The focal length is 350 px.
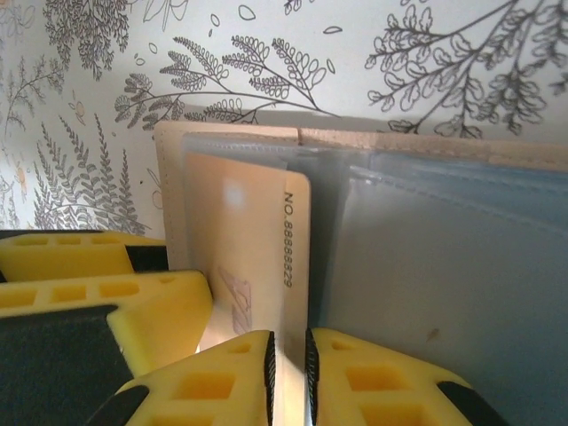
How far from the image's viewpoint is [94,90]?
0.523 feet

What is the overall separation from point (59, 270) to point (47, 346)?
5.4 centimetres

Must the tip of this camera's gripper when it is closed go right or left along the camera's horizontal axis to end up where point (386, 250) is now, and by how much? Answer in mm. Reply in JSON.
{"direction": "right", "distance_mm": 22}

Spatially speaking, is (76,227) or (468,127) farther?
(76,227)

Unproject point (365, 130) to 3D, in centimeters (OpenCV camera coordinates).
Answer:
(1.9, -2.0, 8.2)

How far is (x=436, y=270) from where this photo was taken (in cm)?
7.2

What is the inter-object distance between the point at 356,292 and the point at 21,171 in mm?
272

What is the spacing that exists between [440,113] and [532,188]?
0.023 meters

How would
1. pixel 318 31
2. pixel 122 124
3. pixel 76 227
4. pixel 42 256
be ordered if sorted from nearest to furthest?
pixel 318 31 < pixel 42 256 < pixel 122 124 < pixel 76 227

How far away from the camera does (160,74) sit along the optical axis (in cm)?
12.6

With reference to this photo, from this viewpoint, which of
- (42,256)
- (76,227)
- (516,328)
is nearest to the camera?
(516,328)

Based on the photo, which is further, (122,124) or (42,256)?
(122,124)

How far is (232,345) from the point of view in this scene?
0.080 metres

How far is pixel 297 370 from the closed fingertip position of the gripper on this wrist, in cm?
1.0

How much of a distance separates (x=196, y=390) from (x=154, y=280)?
0.042m

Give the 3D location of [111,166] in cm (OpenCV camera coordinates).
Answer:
(-8.4, -2.2, 16.4)

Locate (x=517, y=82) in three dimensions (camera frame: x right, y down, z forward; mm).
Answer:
(42, -24, 62)

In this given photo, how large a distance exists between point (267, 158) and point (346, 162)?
0.022 meters

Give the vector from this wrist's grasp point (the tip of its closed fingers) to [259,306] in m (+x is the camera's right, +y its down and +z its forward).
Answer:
(-0.009, -0.008, 0.009)

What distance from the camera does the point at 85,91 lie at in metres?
0.165

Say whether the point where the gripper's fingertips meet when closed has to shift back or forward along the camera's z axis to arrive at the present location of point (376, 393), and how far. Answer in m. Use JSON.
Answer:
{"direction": "back", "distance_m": 0.034}

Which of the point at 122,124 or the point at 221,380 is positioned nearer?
the point at 221,380

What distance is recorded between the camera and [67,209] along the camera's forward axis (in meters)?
0.210

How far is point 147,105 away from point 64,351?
9.4 centimetres

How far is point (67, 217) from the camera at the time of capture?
0.703ft

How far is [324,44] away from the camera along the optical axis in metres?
0.084

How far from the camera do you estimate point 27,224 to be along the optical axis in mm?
270
